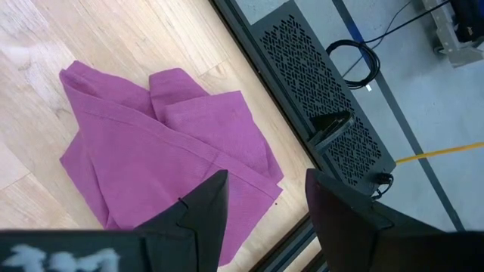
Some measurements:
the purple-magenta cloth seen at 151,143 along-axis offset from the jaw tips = 120 millimetres.
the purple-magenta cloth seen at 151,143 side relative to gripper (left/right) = Left.
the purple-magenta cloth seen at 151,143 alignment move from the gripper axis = Left by 98 millimetres, down by 31 millimetres.
